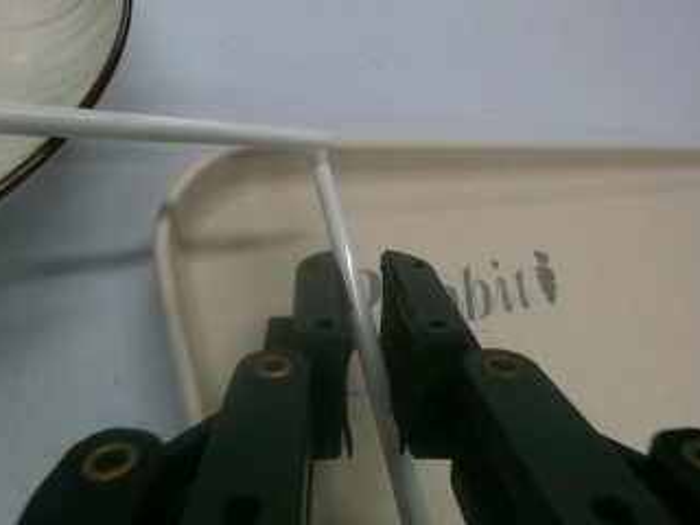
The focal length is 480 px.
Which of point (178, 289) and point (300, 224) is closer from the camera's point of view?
point (178, 289)

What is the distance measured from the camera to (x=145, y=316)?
103 millimetres

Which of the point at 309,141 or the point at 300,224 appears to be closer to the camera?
the point at 309,141

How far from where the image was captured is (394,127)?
6.83 inches

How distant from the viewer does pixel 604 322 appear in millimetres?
169

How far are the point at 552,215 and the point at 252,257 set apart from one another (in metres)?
0.121

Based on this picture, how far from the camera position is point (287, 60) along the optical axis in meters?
0.165

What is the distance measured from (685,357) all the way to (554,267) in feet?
0.203

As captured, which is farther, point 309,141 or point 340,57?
point 340,57

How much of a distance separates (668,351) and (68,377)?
19.2cm

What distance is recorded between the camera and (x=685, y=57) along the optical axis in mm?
347

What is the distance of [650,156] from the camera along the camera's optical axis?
23.0 centimetres

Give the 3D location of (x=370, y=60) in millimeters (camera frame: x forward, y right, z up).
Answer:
(186, 8, 79)

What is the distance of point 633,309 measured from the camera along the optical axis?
180mm

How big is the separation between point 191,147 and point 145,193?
2.1 cm

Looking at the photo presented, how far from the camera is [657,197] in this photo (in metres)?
0.227

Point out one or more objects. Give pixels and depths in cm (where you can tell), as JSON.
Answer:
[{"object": "thin white chopstick", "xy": [333, 219]}, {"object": "beige rabbit tray", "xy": [620, 362], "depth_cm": 16.4}]

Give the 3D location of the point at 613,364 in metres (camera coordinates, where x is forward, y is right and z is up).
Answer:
(0.162, 0.086, -0.033)
